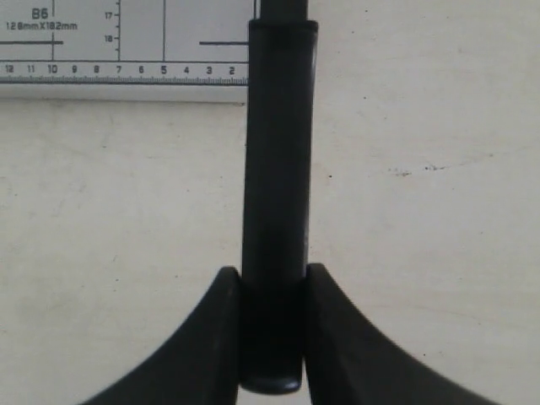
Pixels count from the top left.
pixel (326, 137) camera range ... 0.217 m
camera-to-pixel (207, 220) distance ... 0.223 m
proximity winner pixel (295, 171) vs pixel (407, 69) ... Pixel (295, 171)
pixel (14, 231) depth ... 0.230 m
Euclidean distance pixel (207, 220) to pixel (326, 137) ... 0.077 m
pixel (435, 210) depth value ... 0.215 m
